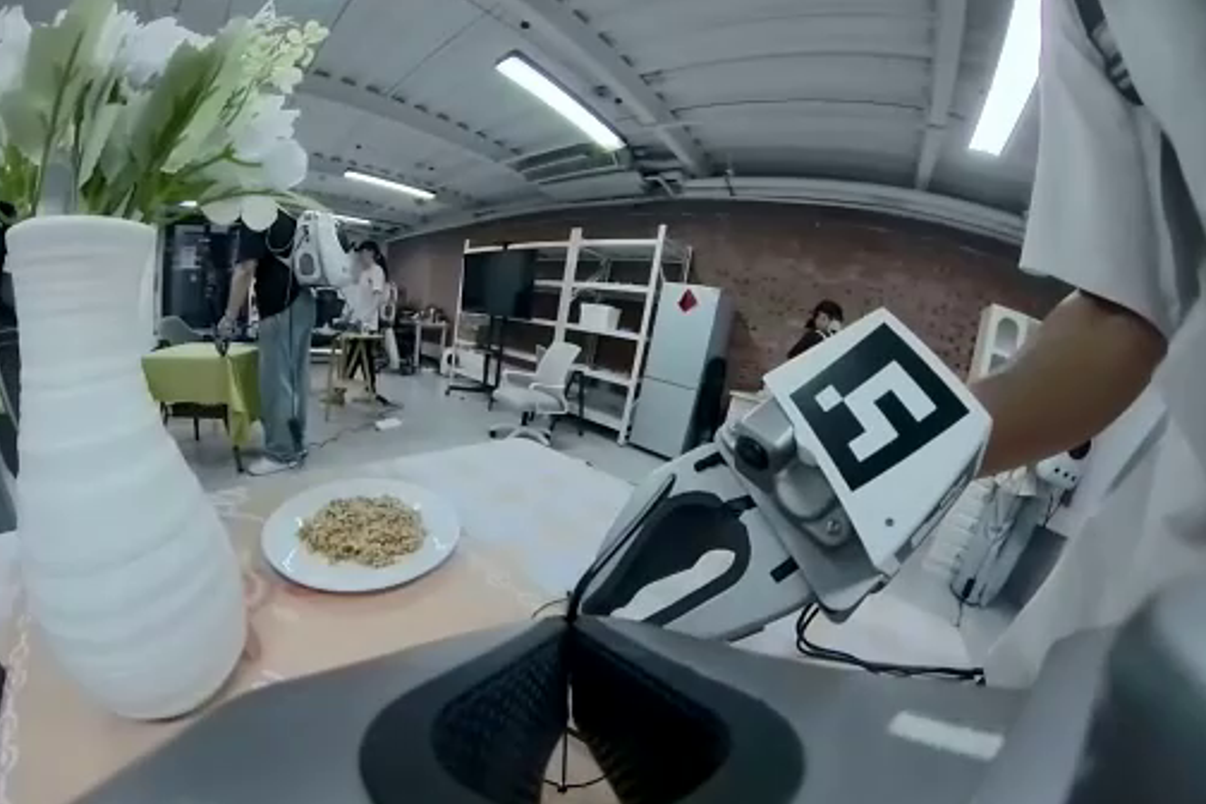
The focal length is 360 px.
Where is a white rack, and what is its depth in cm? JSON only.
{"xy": [589, 259], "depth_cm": 377.1}
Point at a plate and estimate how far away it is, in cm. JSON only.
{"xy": [285, 553], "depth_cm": 20.7}
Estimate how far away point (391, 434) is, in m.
2.628
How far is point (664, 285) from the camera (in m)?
2.950
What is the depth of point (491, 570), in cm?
25.7
